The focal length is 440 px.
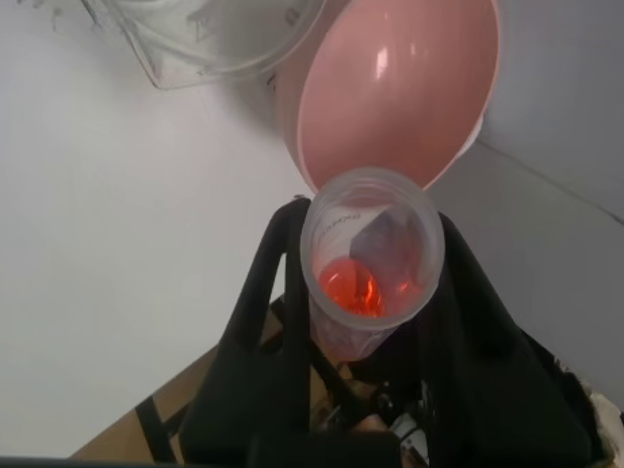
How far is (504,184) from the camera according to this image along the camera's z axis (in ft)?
1.547

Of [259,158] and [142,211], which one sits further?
[259,158]

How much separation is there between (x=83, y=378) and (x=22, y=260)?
123 millimetres

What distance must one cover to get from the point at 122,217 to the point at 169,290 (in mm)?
78

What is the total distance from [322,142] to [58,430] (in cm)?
30.9

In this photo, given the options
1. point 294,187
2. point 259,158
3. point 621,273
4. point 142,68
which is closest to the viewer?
point 142,68

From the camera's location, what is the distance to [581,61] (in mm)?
300

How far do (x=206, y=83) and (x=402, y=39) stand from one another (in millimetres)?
129

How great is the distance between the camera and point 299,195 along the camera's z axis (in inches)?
13.75

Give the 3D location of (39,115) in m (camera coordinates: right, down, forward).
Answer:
(-0.135, -0.059, 0.221)

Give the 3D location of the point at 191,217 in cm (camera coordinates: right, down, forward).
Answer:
(-8.3, -1.2, 30.5)

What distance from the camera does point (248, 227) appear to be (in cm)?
33.9

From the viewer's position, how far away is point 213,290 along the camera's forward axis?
357 millimetres

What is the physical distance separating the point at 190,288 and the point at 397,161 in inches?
7.25

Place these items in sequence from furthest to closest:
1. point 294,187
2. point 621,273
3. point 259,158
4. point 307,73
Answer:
point 621,273 > point 294,187 > point 259,158 > point 307,73

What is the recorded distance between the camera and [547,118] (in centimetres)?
35.9

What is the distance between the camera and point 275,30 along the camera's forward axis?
26.1cm

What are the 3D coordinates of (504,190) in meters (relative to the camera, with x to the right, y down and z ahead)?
(0.212, -0.048, 0.477)

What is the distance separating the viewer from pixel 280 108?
24.5 centimetres

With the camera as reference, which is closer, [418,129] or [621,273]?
[418,129]

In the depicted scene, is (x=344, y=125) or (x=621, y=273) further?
(x=621, y=273)

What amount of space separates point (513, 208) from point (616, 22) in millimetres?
246

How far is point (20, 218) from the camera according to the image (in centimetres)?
24.4
